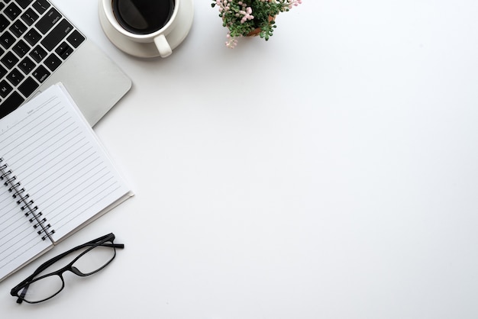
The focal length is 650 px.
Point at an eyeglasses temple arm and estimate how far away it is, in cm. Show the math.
Position in the image: (59, 258)
Endpoints: (11, 289), (114, 235)
Size in pixels = √((114 − 11)² + (289 − 235)²) = 116 px
Physical size ≈ 13.3 cm
Distance = focal length × physical size / size in pixels = 650 × 13.3 / 116 = 74.5 cm
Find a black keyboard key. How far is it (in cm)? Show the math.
Position in the image: (56, 34)
Endpoints: (45, 46), (69, 22)
Size in pixels = √((69 − 45)² + (46 − 22)²) = 34 px
Physical size ≈ 3.8 cm
Distance = focal length × physical size / size in pixels = 650 × 3.8 / 34 = 72.6 cm
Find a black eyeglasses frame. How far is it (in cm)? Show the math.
Position in the image: (66, 268)
Endpoints: (13, 295), (114, 239)
Size in pixels = √((114 − 13)² + (295 − 239)²) = 115 px
Physical size ≈ 13.2 cm
Distance = focal length × physical size / size in pixels = 650 × 13.2 / 115 = 74.6 cm
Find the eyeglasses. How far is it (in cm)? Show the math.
Position in the image: (77, 265)
Endpoints: (14, 296), (123, 244)
Size in pixels = √((123 − 14)² + (296 − 244)²) = 121 px
Physical size ≈ 13.9 cm
Distance = focal length × physical size / size in pixels = 650 × 13.9 / 121 = 74.7 cm
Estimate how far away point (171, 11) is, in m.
0.713
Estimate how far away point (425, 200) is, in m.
0.783
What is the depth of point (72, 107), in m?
0.733
